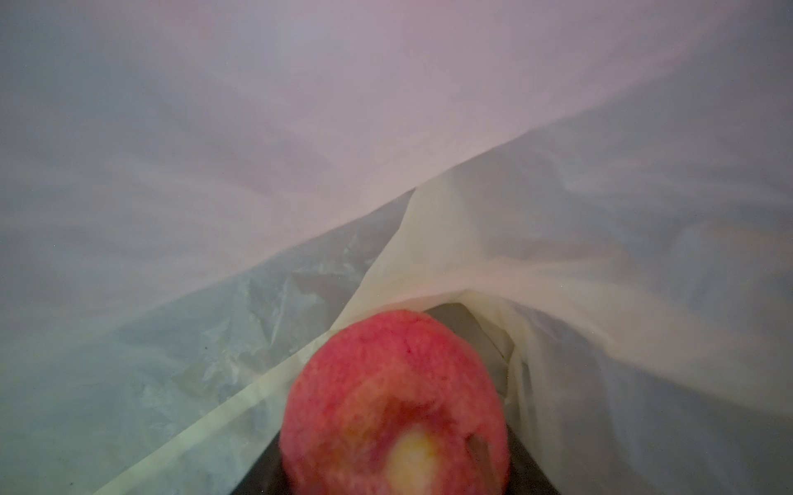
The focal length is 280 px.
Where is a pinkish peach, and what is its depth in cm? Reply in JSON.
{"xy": [394, 399], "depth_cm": 6.6}
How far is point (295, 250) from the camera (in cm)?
15.5
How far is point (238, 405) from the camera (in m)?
0.131
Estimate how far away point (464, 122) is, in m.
0.163
